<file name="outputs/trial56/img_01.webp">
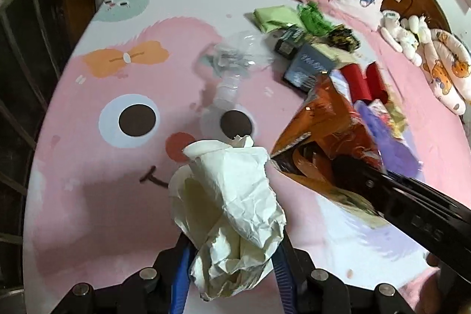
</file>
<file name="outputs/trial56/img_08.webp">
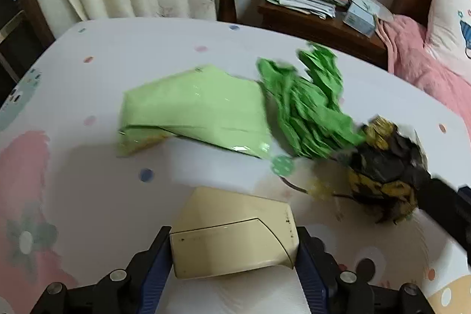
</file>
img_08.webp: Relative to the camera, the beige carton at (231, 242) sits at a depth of 10.1 centimeters.
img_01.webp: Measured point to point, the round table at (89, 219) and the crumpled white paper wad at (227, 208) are 16.4 centimeters apart.
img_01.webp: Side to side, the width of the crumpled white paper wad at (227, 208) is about 4.5 centimeters.
